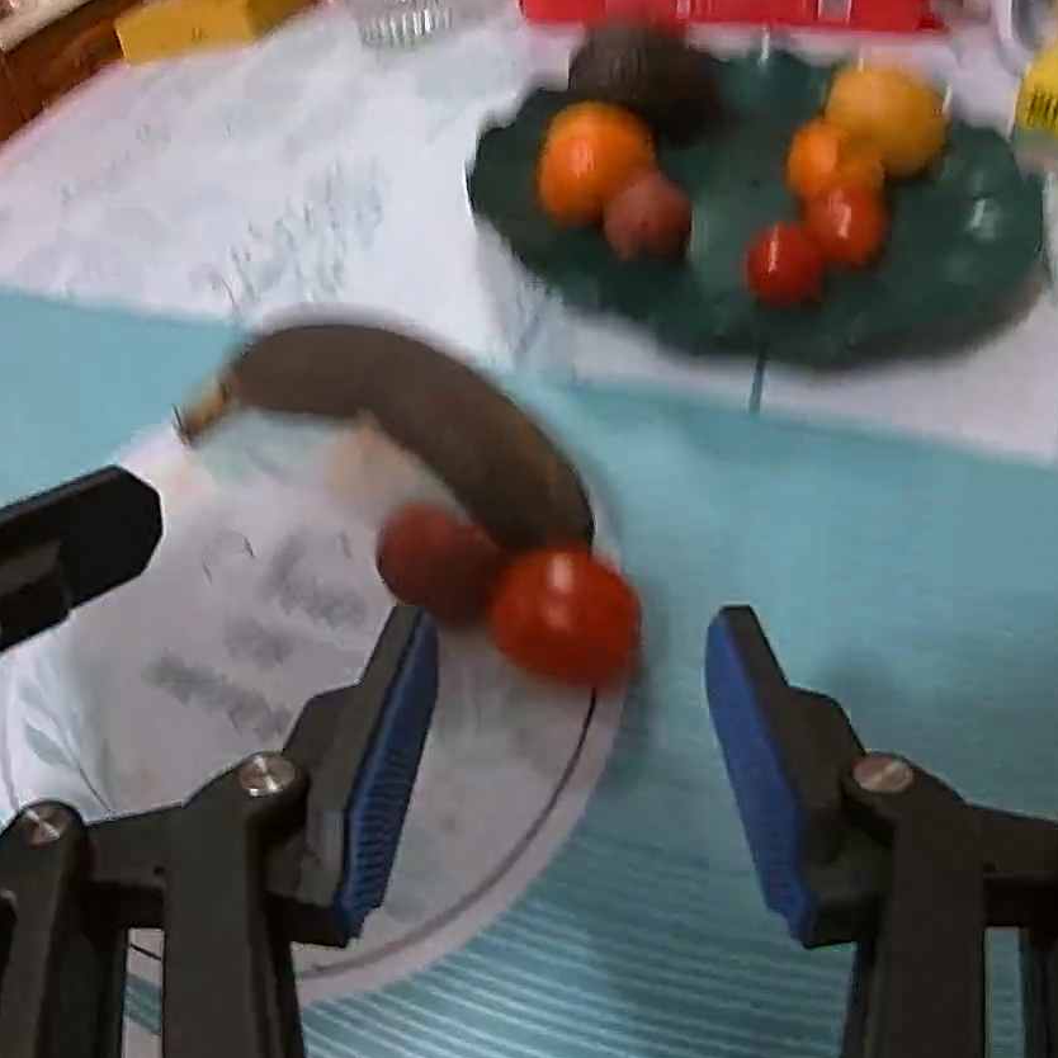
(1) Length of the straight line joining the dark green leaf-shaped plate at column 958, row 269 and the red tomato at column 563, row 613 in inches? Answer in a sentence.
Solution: The vector from the dark green leaf-shaped plate at column 958, row 269 to the red tomato at column 563, row 613 has a length of 8 inches.
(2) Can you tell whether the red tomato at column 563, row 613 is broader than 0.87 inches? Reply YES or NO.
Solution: YES
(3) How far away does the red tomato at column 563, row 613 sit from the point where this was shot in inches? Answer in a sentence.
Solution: As far as I can tell, the red tomato at column 563, row 613 is 7 inches from the camera.
